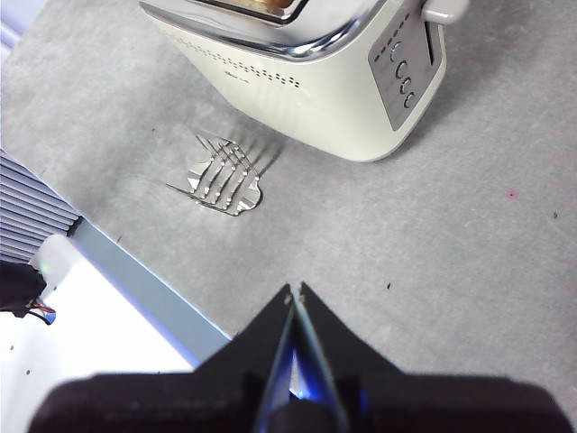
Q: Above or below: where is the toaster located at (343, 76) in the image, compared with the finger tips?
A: above
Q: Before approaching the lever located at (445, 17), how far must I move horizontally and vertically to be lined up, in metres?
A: 0.105 to the right, 0.098 up
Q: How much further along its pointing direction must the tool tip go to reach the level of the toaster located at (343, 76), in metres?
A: 0.197
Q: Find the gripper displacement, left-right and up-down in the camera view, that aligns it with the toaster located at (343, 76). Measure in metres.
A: 0.033 to the right, 0.060 up
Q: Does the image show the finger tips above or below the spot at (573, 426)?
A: above
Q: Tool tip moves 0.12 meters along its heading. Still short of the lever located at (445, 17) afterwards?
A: yes
